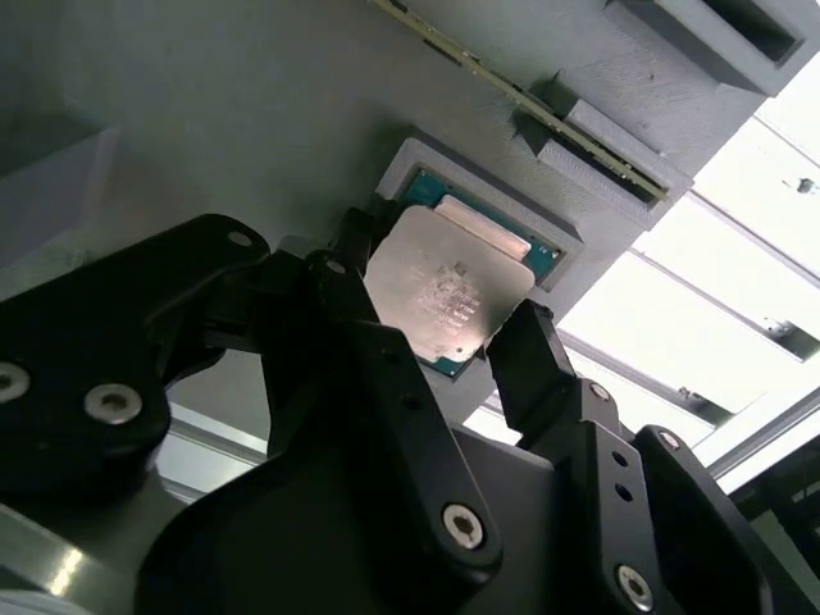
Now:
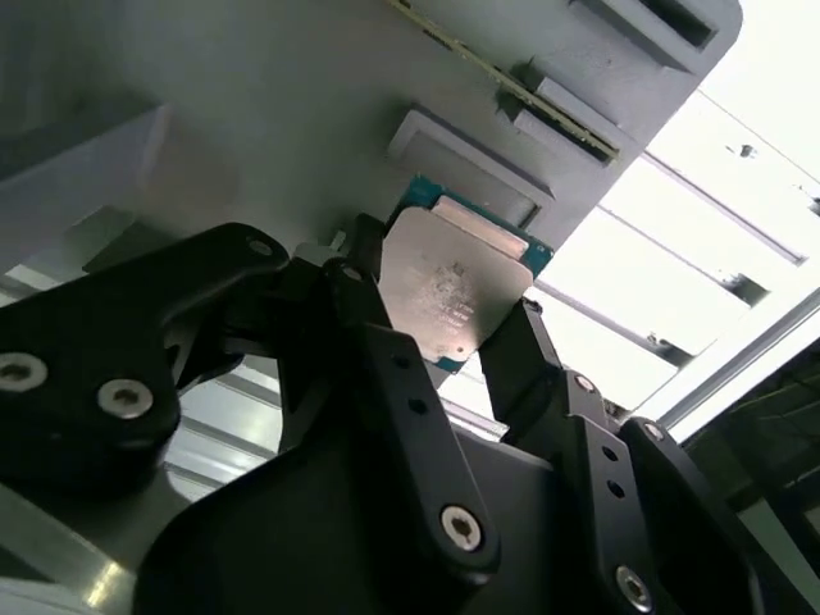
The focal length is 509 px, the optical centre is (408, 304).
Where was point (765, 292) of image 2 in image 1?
[817, 344]
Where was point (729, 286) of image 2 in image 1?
[776, 335]
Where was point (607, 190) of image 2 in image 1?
[646, 231]
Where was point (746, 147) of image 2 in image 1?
[805, 182]
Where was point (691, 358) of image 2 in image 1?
[730, 415]
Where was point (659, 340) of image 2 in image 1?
[692, 393]
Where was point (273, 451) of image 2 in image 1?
hidden
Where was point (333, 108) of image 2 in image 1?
[314, 131]
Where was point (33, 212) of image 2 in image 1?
out of view
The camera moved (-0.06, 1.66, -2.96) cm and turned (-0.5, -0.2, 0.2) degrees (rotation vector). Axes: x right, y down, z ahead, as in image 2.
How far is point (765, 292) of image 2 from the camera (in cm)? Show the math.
Same point in image 1: (817, 344)
Lens distortion: small
With the camera's turn undone = (817, 344) rotated by (0.5, 0.2, -0.2) degrees = (820, 338)
Parallax in x = 820 - 765 = 55 px
Pixels from centre = 820 - 408 = 412 px
Depth = (focal length * move right - pixels from centre * move ahead) / parallax = (509 * (-0.06) - 412 * (-2.96)) / 55 = (-30.54 - (-1219.52)) / 55 = 1188.98 / 55 = 21.6 cm
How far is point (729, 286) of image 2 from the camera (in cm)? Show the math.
Same point in image 1: (776, 335)
Lens distortion: small
With the camera's turn undone = (776, 335) rotated by (0.5, 0.2, -0.2) degrees = (779, 329)
Parallax in x = 779 - 729 = 50 px
Pixels from centre = 779 - 408 = 371 px
Depth = (focal length * move right - pixels from centre * move ahead) / parallax = (509 * (-0.06) - 371 * (-2.96)) / 50 = (-30.54 - (-1098.16)) / 50 = 1067.62 / 50 = 21.4 cm
